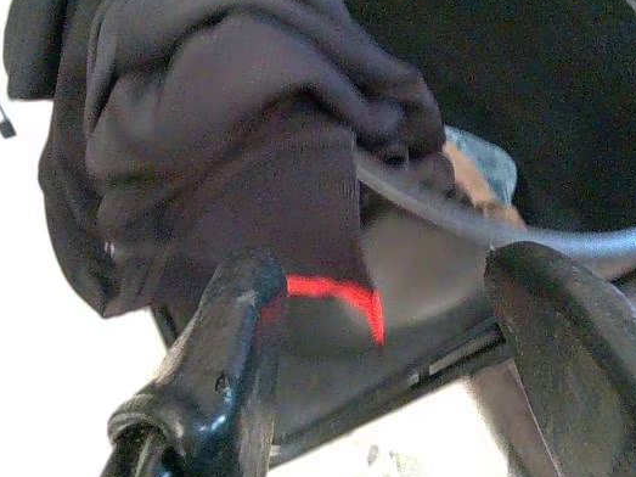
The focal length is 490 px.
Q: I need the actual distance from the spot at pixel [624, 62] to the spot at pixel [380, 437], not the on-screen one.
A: 60.2 centimetres.
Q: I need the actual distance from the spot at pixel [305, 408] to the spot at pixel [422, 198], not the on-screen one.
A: 28.9 centimetres.
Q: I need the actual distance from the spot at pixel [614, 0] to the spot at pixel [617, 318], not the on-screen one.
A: 34.6 centimetres.
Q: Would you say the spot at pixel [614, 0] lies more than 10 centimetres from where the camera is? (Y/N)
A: Y.
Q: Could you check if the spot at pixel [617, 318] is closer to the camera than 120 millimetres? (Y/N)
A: Y.
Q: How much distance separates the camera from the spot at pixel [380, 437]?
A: 73.7 centimetres.
